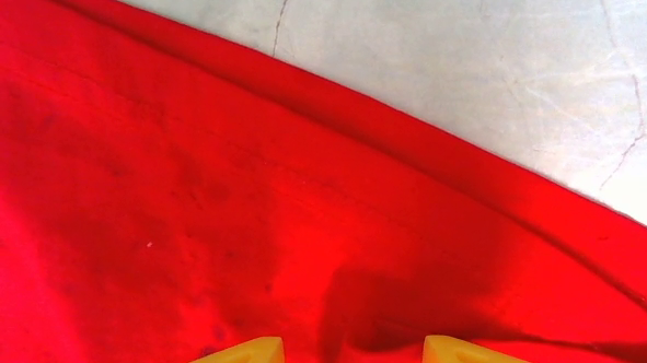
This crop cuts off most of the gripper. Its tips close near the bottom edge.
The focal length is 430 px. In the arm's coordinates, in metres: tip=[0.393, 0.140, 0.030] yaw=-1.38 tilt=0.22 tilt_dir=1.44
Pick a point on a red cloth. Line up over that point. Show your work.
Red cloth: at (205, 197)
Spot straight below the gripper: (362, 321)
Offset right in the picture ≈ -0.038 m
Offset up in the picture ≈ 0.030 m
Picture right, in the arm's axes = (cos(yaw), sin(yaw)) = (cos(-1.38), sin(-1.38)) = (0.190, -0.982)
Picture up, in the arm's axes = (-sin(yaw), cos(yaw)) = (0.982, 0.190)
Move = offset right × picture right + offset up × picture up = -0.038 × (0.190, -0.982) + 0.030 × (0.982, 0.190) = (0.022, 0.043) m
New position = tip + move = (0.393, 0.140) + (0.022, 0.043) = (0.415, 0.183) m
Distance to move = √(0.022² + 0.043²) = 0.048 m
Lined up before moving (within 0.02 m)? 0.048 ≥ 0.02, so no
